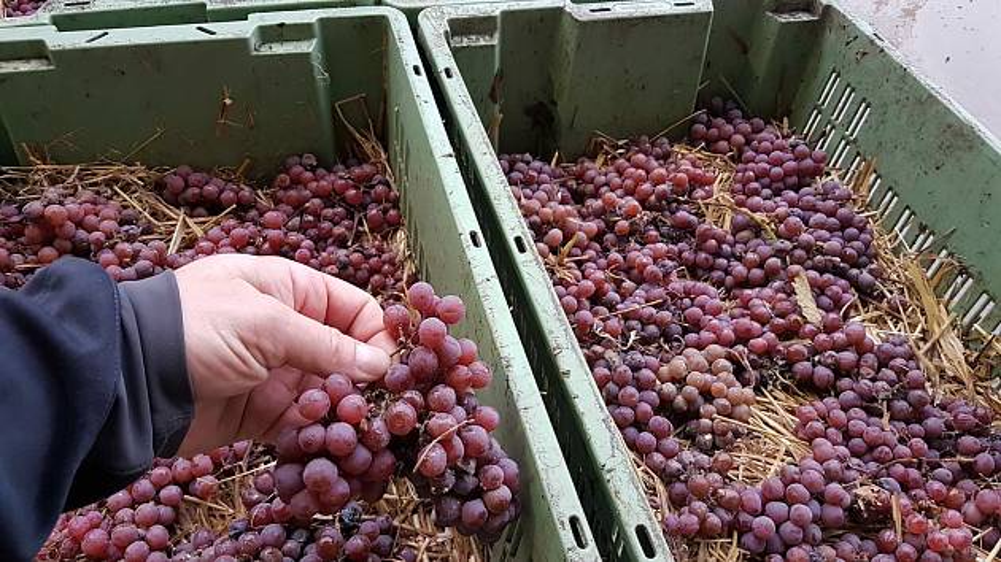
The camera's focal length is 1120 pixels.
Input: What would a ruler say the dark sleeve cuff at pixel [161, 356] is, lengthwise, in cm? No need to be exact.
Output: 9cm.
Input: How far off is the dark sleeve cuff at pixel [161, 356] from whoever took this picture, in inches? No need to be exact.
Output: 23in.
